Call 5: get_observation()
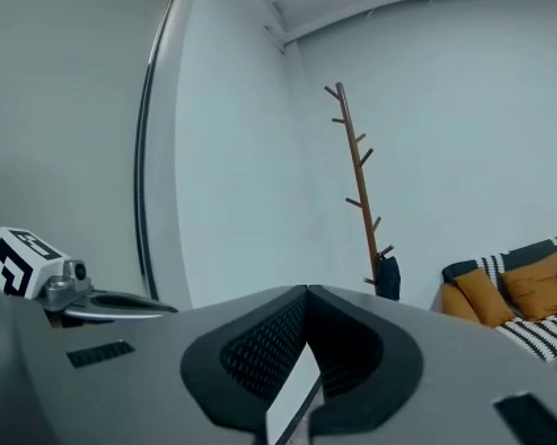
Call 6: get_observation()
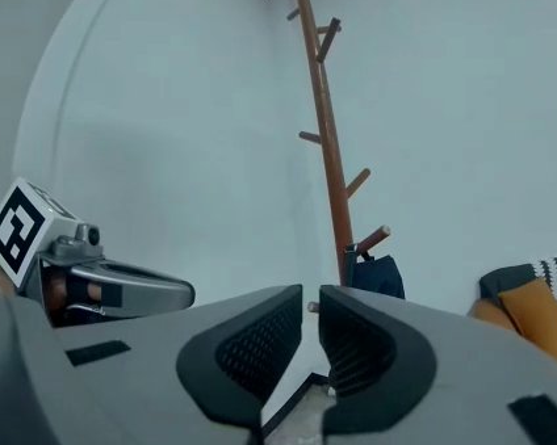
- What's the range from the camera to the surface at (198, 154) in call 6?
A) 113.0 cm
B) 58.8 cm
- B)
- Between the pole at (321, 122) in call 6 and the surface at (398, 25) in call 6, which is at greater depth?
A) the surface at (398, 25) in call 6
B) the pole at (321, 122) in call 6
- A)
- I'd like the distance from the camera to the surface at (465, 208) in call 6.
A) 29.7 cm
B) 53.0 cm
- B)
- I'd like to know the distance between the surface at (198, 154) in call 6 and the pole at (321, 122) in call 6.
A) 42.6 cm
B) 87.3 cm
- A)
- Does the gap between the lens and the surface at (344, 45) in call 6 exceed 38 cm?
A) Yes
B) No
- A)
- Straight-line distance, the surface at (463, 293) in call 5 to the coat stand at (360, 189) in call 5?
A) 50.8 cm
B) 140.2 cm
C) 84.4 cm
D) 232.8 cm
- C)
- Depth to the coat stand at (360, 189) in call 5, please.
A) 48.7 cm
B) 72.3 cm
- B)
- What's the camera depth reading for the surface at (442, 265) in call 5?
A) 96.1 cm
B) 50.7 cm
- A)
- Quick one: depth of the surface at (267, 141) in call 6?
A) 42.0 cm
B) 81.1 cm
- B)
